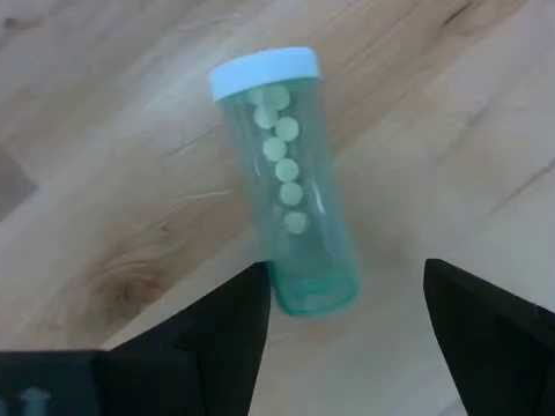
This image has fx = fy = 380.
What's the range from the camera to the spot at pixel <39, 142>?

approx. 0.107 meters

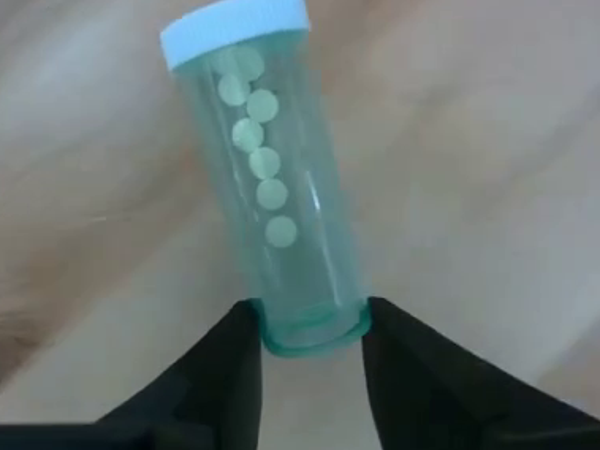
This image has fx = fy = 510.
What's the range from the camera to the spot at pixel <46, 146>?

approx. 0.106 meters

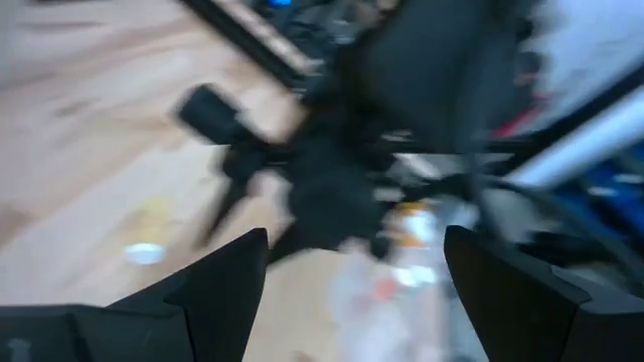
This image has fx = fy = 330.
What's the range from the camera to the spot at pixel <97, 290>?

approx. 0.269 meters

